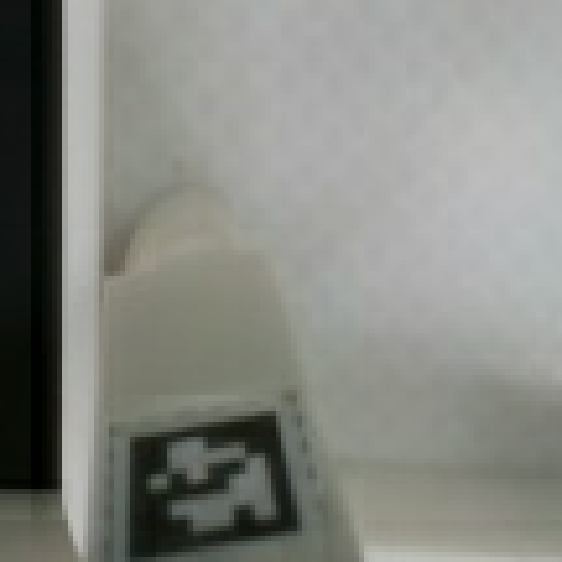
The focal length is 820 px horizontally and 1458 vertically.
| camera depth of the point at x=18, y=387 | 18.4 centimeters |
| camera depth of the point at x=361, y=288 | 19.0 centimeters |
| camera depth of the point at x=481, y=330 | 19.6 centimeters |
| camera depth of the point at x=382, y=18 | 18.2 centimeters |
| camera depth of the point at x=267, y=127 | 18.1 centimeters |
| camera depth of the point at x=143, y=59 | 17.5 centimeters |
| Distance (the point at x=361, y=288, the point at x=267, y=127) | 3.1 centimeters |
